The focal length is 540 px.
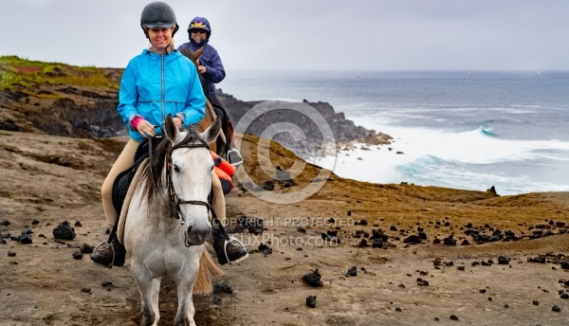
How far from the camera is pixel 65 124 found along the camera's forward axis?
26.4 metres

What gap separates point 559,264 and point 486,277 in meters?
1.80

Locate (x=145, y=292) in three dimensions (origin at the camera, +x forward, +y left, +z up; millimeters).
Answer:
(5836, 1500, -1398)

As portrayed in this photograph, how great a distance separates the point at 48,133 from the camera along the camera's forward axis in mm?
25094

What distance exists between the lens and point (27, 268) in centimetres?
816

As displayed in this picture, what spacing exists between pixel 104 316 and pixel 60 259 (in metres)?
2.37

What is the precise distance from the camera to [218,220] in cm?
652

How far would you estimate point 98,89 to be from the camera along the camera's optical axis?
3431 cm

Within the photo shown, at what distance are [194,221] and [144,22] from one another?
262 cm

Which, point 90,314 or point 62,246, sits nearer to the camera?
point 90,314

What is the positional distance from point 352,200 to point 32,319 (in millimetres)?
12398

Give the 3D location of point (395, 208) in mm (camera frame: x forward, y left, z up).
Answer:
(16328, -3366, -1361)

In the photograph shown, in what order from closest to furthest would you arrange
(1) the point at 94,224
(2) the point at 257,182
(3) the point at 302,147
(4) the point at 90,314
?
(4) the point at 90,314, (1) the point at 94,224, (2) the point at 257,182, (3) the point at 302,147

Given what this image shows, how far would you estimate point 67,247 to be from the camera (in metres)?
9.58

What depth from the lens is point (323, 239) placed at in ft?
39.0

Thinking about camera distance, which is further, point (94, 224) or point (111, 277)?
point (94, 224)

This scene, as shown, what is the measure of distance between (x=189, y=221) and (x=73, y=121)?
25.7m

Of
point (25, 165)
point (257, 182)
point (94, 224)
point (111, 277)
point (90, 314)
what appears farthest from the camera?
point (257, 182)

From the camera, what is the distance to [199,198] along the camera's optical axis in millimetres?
4523

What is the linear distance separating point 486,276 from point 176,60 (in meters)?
6.83

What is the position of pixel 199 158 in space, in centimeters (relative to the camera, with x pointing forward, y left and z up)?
(465, 73, 4)

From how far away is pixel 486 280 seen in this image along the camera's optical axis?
31.0 ft
